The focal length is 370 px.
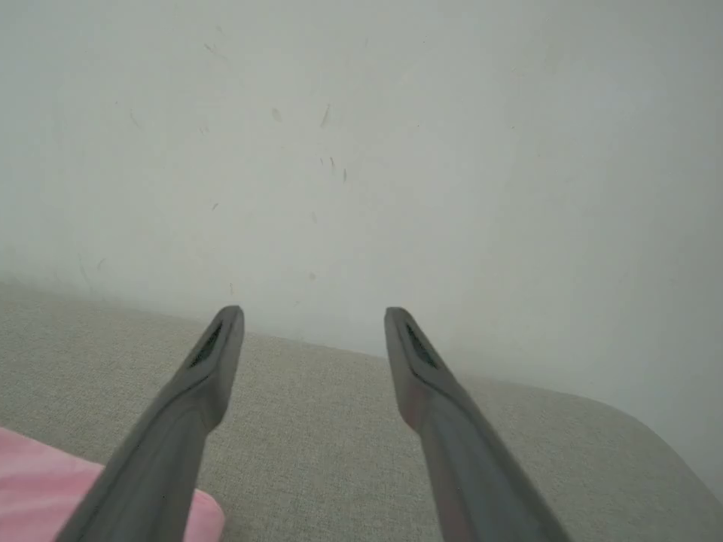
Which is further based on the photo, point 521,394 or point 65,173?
point 65,173

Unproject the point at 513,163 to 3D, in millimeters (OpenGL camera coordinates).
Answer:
(180, 129, -471)

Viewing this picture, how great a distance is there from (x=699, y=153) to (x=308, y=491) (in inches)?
21.49

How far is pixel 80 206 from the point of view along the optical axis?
20.91 inches

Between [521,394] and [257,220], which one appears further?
[257,220]

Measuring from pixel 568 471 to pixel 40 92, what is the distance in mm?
782

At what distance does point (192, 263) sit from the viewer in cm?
55.6

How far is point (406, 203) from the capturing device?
499mm

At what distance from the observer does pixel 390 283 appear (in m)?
0.547

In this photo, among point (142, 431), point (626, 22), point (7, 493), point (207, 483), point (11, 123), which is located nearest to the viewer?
point (142, 431)

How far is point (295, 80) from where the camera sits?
44.8cm

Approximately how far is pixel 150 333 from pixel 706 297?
70.2 cm

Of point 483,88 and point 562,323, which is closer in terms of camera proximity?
point 483,88

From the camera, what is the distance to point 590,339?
55.9 centimetres

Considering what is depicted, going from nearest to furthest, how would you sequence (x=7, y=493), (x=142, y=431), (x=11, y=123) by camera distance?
(x=142, y=431) < (x=7, y=493) < (x=11, y=123)

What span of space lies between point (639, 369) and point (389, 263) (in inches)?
15.33

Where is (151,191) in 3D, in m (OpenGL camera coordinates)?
(-0.312, 0.118, -0.515)

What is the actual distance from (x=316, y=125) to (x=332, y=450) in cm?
37.1

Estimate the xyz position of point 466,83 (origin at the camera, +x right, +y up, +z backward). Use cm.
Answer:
(11.8, 21.5, -44.0)

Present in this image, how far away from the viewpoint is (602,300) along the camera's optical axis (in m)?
0.535

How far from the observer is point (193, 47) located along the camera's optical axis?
439 mm

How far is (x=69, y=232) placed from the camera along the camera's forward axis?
0.550m

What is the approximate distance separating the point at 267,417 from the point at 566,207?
0.426 m
